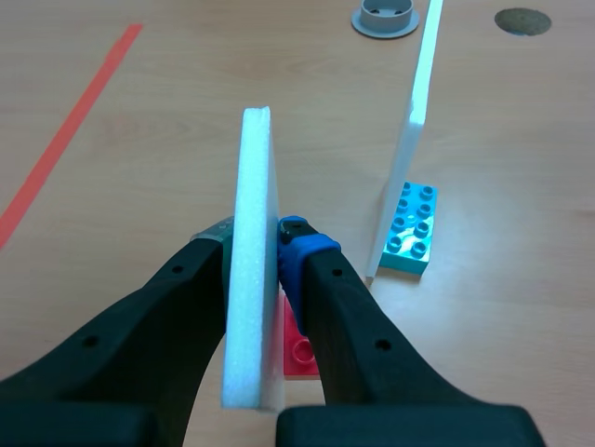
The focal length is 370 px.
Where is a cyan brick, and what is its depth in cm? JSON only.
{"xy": [409, 242], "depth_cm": 25.0}
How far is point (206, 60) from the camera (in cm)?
42.4
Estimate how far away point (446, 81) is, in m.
0.373
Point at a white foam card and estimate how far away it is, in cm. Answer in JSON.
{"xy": [249, 308], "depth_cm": 8.1}
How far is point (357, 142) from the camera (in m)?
0.336
